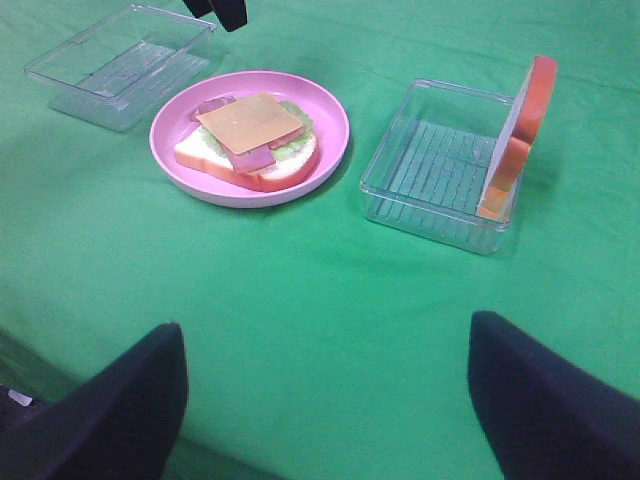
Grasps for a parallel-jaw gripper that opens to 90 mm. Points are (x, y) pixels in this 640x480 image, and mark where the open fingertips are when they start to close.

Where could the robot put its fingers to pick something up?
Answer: [[490, 129], [563, 108]]

